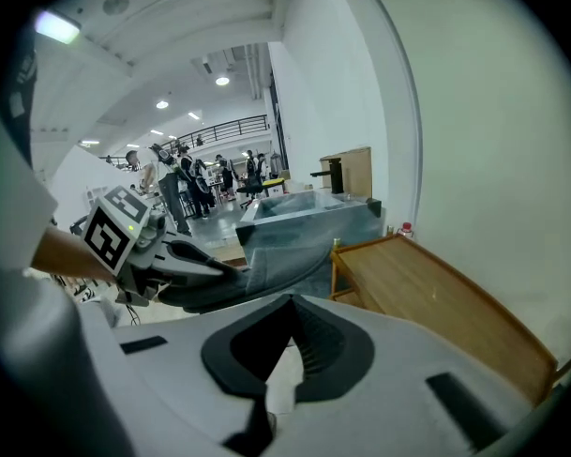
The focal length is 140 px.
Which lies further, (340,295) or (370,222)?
(340,295)

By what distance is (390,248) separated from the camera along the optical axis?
1.357ft

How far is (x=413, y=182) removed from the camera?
0.423 m

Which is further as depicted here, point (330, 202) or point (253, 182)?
point (253, 182)

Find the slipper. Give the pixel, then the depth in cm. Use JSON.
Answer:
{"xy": [276, 257], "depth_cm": 23.0}

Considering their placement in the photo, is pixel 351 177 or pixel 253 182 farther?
pixel 253 182

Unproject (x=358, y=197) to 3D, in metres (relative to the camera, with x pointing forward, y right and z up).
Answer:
(0.537, 0.303, 0.128)

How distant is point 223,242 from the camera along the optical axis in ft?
5.765

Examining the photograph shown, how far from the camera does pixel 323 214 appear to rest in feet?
1.450

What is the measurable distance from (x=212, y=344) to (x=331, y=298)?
0.560m

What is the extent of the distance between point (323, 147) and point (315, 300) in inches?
42.63

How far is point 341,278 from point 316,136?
1.066m

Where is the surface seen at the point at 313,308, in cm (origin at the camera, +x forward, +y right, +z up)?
(8.4, 1.8, -5.2)

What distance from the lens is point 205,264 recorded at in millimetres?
190

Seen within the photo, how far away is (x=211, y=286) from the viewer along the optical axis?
0.602ft

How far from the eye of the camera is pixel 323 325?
7.0 cm

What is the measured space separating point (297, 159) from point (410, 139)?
162.6 centimetres

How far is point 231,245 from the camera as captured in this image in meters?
1.708
